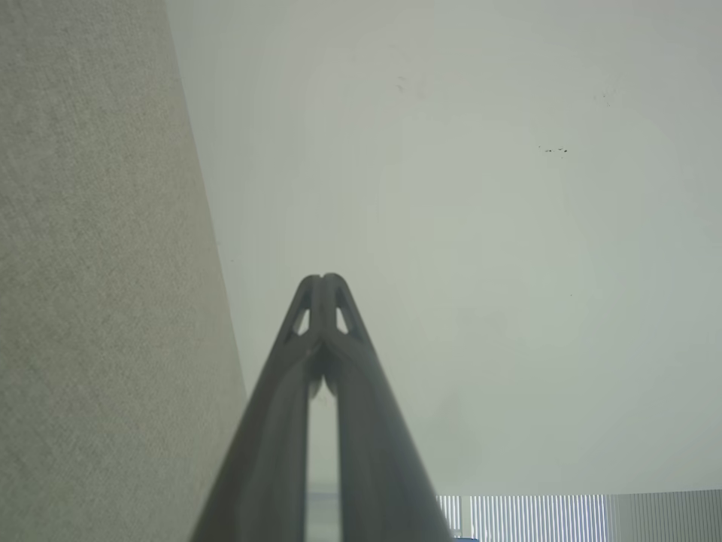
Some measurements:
What's the depth to the spot at pixel (156, 318)?
1) 17.6 inches
2) 10.0 inches
Answer:
2
Estimate the camera's range to the spot at pixel (147, 196).
1) 20.0 inches
2) 9.4 inches
Answer:
2
The spot at pixel (541, 373) is how far from the camera?
1) 9.8 inches
2) 29.3 inches
3) 50.8 inches
4) 17.0 inches
Answer:
2
How long would a straight line from the spot at pixel (98, 235) to the spot at pixel (156, 318) be?
1) 9.8 inches
2) 5.7 inches
3) 16.8 inches
4) 3.3 inches
Answer:
4
What's the as-the-crow-flies distance from the spot at pixel (126, 62) to the spot at pixel (53, 37)?
1) 1.2 inches
2) 2.4 inches
Answer:
2
Tell me the distance between the camera and the spot at pixel (429, 327).
1) 27.5 inches
2) 56.1 inches
Answer:
1
What depth does the camera see the spot at pixel (53, 37) at?
1) 3.5 inches
2) 1.2 inches
3) 6.0 inches
4) 2.0 inches
Answer:
3
